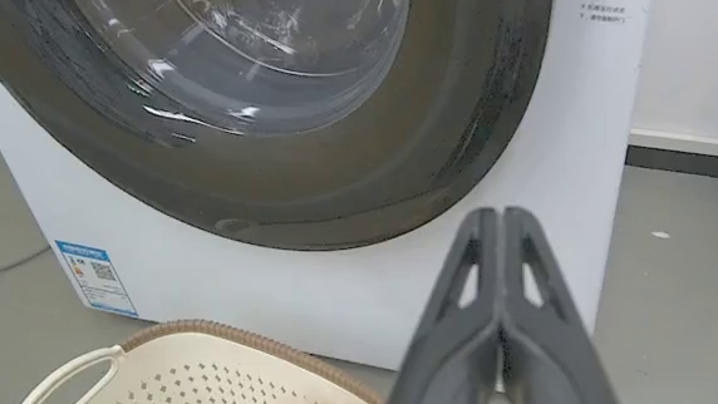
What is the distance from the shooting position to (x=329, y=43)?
51.3 cm

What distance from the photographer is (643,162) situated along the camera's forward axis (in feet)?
3.165

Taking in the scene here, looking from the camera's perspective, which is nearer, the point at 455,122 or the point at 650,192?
the point at 455,122

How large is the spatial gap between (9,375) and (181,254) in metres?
0.295

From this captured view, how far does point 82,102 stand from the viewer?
1.845ft

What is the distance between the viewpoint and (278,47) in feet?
1.766

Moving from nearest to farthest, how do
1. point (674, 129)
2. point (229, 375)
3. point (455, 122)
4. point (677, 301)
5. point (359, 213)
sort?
point (455, 122)
point (359, 213)
point (229, 375)
point (677, 301)
point (674, 129)

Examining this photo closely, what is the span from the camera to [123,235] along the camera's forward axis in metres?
0.710

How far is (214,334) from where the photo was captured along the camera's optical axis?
613 millimetres

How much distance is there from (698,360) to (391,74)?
533mm

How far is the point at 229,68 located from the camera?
57.1 centimetres

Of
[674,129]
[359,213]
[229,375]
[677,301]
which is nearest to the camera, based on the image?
[359,213]

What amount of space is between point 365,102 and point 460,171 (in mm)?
87

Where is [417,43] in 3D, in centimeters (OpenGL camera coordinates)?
(3.8, 10.3, -39.7)

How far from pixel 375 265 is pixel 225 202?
0.146m

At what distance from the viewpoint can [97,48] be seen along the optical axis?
0.561m

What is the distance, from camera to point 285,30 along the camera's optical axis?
526 mm

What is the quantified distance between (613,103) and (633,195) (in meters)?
0.596

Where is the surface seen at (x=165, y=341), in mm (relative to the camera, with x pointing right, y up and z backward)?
(-176, -130, -621)

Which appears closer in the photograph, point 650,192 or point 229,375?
point 229,375

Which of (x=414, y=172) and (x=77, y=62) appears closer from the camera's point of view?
(x=414, y=172)

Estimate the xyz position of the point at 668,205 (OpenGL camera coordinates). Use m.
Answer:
(0.486, -0.005, -0.901)

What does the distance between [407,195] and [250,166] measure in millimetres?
138
